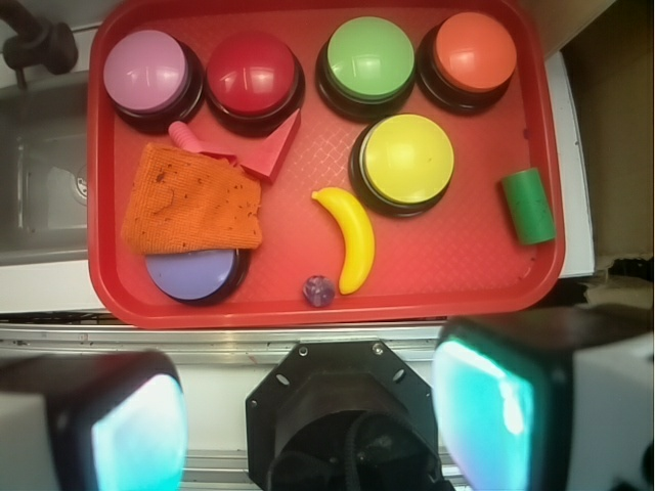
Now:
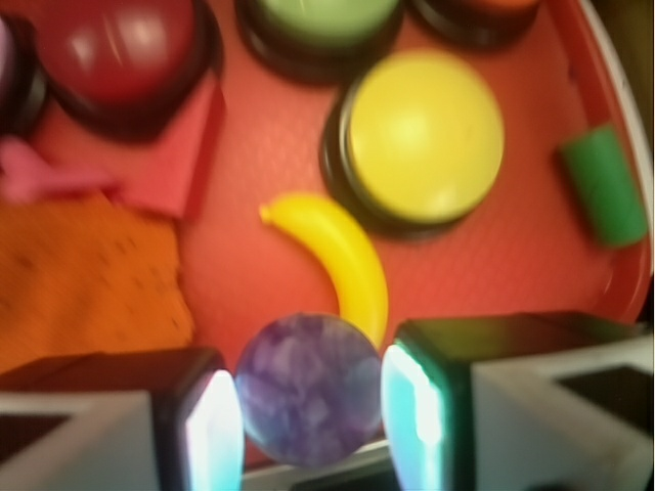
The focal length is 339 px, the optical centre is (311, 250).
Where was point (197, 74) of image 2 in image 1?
[289, 105]
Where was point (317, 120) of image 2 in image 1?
[351, 140]
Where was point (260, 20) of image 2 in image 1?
[328, 81]
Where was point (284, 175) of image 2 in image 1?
[326, 168]
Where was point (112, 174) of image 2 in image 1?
[232, 151]
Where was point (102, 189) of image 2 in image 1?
[227, 157]
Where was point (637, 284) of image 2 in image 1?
[546, 277]
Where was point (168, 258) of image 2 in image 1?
[255, 200]
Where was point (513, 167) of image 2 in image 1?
[469, 186]
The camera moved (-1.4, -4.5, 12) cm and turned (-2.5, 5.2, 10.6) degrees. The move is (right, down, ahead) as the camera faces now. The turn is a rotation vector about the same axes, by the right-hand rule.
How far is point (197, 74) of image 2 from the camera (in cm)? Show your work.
Match in image 1: (289, 105)
Lens distortion: small
With the camera's turn undone = (289, 105) rotated by (2.5, -5.2, -10.6) degrees = (229, 95)
Disparity in x = 229 - 197 = 32 px
Pixels from centre = 229 - 311 = -82 px
Depth = (focal length · move right - pixels from centre · move ahead) / disparity = (339 · (-1.4) - (-82) · 12) / 32 = (-474.6 - (-984)) / 32 = 509.4 / 32 = 15.9 cm
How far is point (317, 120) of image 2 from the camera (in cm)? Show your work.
Match in image 1: (351, 140)
Lens distortion: small
With the camera's turn undone = (351, 140) rotated by (2.5, -5.2, -10.6) degrees = (298, 121)
Disparity in x = 298 - 317 = -19 px
Pixels from centre = 298 - 311 = -13 px
Depth = (focal length · move right - pixels from centre · move ahead) / disparity = (339 · (-1.4) - (-13) · 12) / (-19) = (-474.6 - (-156)) / (-19) = -318.6 / (-19) = 16.8 cm
